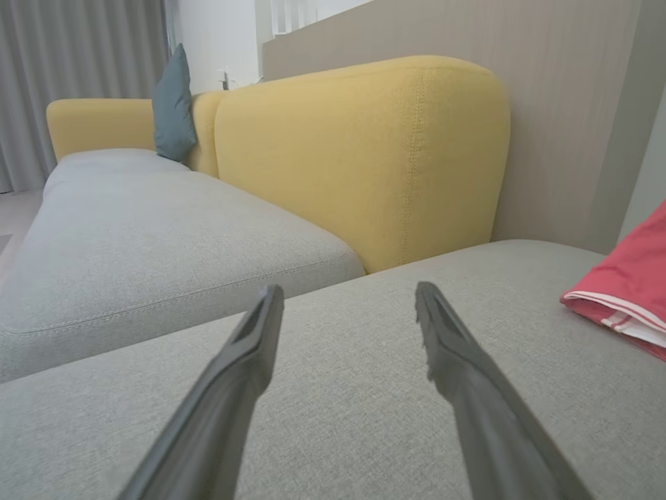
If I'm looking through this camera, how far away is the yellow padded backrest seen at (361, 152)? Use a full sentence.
The yellow padded backrest seen at (361, 152) appears at a camera distance of 0.661m.
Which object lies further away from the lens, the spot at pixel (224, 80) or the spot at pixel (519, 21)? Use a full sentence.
Of the spot at pixel (224, 80) and the spot at pixel (519, 21), the one with the larger depth is the spot at pixel (224, 80).
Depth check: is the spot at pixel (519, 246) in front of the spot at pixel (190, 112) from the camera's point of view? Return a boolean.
True
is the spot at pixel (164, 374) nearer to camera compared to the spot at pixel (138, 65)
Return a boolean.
True
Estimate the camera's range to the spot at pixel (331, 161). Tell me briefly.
The spot at pixel (331, 161) is at a depth of 0.744m.
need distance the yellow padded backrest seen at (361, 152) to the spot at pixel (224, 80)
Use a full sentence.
The yellow padded backrest seen at (361, 152) and the spot at pixel (224, 80) sit about 1.800m from each other.
